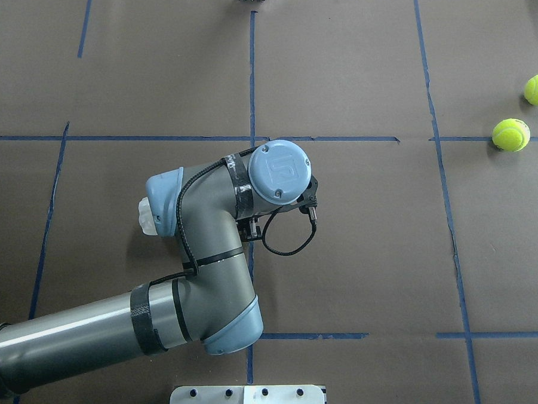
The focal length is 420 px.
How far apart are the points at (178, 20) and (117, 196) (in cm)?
46.4
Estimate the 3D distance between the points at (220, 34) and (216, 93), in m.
0.163
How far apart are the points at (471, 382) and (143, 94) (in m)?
0.861
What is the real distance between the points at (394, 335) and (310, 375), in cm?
17.0
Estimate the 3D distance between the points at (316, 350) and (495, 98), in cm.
67.7
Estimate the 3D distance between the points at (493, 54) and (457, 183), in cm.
35.4
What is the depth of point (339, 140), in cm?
89.8
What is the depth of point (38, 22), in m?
1.002
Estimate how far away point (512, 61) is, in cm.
97.2
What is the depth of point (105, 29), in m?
0.986
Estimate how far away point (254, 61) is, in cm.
97.1
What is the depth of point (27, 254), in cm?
80.6
